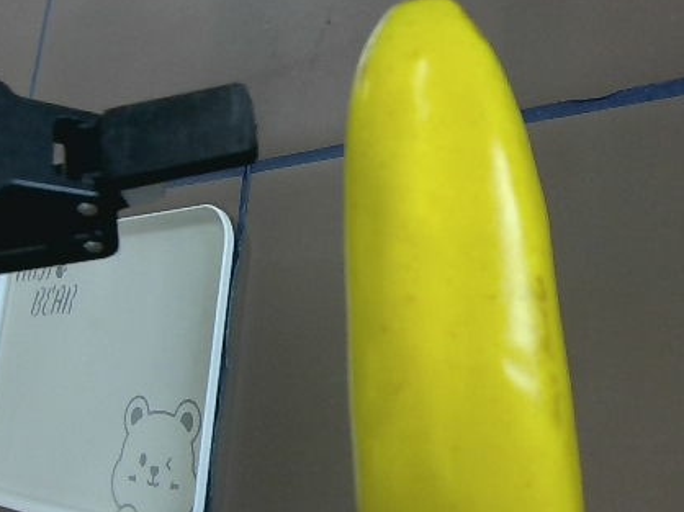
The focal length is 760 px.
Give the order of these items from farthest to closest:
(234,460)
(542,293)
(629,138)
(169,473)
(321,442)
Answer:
1. (169,473)
2. (234,460)
3. (321,442)
4. (629,138)
5. (542,293)

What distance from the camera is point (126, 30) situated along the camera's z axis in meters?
0.804

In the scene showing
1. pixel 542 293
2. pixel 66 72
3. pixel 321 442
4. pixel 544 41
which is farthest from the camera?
pixel 66 72

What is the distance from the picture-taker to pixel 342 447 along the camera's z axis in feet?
1.665

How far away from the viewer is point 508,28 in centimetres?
47.7

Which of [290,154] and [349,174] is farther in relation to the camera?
[290,154]

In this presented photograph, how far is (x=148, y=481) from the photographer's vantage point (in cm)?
63.3

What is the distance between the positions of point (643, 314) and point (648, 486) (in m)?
0.086

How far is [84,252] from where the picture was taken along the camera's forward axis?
293mm

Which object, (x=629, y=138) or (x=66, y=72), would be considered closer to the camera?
(x=629, y=138)

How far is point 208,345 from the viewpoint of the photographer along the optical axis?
2.012ft

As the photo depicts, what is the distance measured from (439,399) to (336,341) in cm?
40.9

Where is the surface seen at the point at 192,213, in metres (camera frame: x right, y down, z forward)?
(-0.126, -0.036, 0.652)

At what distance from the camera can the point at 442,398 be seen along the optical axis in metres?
0.121

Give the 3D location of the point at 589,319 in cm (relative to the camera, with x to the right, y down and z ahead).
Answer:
(13.6, 3.5, 40.6)

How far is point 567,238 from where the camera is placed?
42.4 centimetres

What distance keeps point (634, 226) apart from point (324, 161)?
248 millimetres

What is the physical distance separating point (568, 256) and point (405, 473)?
324 mm

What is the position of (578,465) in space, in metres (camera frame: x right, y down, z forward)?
(0.041, 0.036, 0.129)

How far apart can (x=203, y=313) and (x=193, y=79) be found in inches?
8.82

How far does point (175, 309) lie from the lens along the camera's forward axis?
2.134 ft

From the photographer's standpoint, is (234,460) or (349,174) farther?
(234,460)

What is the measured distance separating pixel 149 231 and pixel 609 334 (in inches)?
17.34
